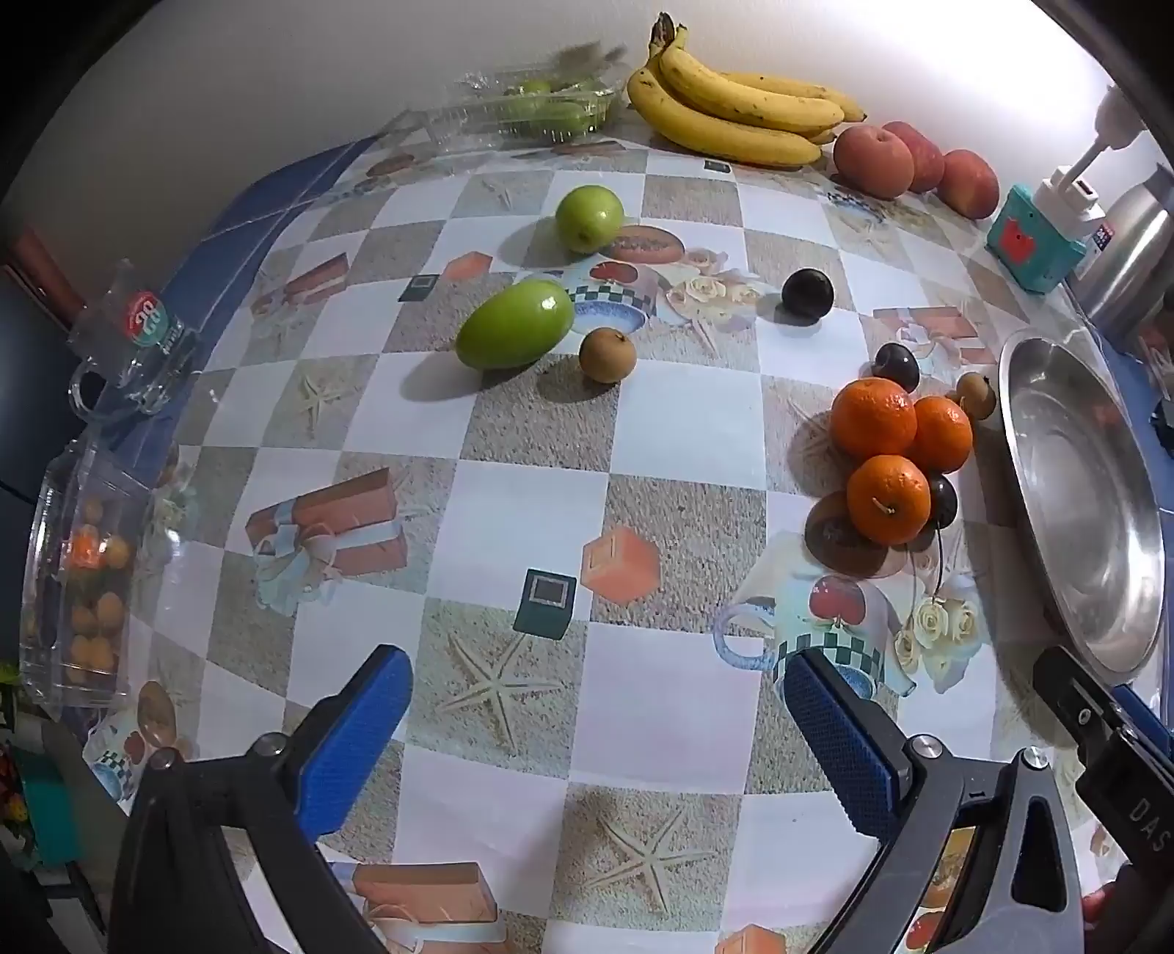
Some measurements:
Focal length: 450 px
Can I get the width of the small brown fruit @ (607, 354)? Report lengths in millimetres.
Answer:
Probably around 25 millimetres.
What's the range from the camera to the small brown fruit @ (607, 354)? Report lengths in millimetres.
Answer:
The depth is 184 millimetres.
